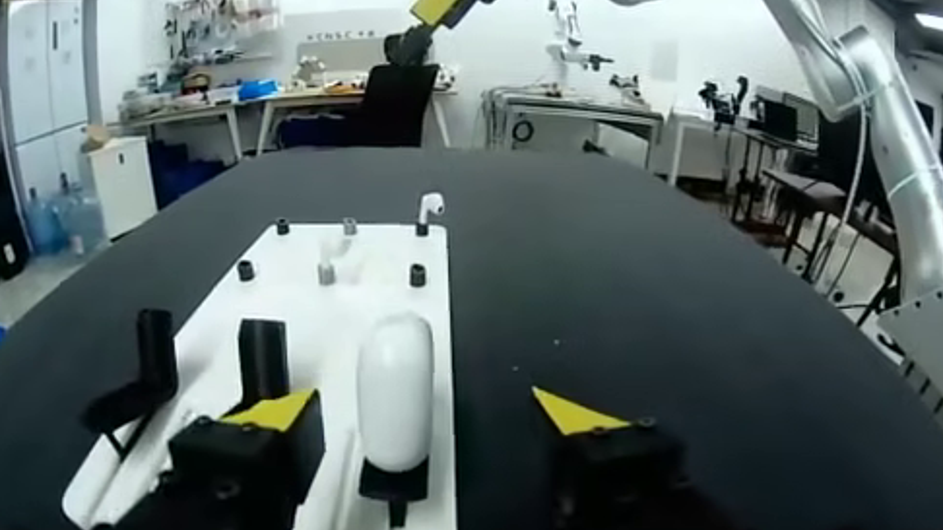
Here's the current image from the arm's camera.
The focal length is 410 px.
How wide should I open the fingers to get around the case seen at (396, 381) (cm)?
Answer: 2.2 cm
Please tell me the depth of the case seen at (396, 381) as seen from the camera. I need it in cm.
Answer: 11.2 cm
